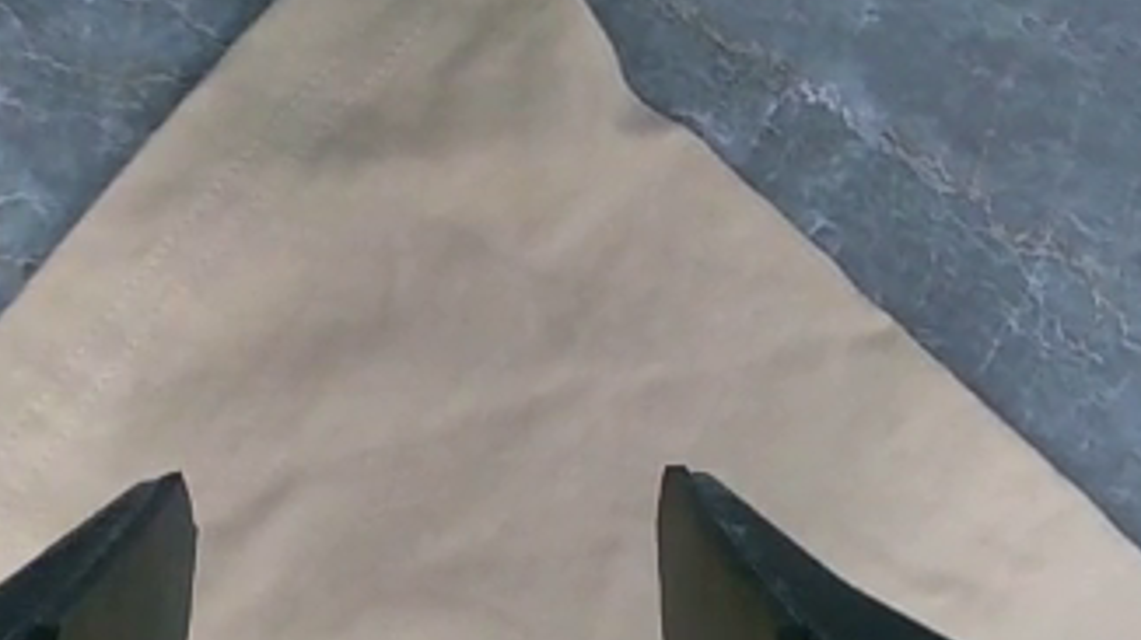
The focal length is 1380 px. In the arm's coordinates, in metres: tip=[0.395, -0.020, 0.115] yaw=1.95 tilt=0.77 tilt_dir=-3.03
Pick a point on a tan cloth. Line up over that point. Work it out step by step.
Tan cloth: pixel (411, 292)
Going straight down, the gripper lands at: (286, 368)
Offset right in the picture ≈ 0.023 m
Offset up in the picture ≈ 0.014 m
Picture right, in the arm's axes = (cos(yaw), sin(yaw)) = (cos(1.95), sin(1.95)) = (-0.370, 0.929)
Picture up, in the arm's axes = (-sin(yaw), cos(yaw)) = (-0.929, -0.370)
Move = offset right × picture right + offset up × picture up = 0.023 × (-0.370, 0.929) + 0.014 × (-0.929, -0.370) = (-0.022, 0.016) m
Goal = tip + move = (0.395, -0.020) + (-0.022, 0.016) = (0.373, -0.004) m
Distance to move = √((-0.022)² + 0.016²) = 0.027 m
Already lined up (within 0.02 m)? 0.027 ≥ 0.02, so no
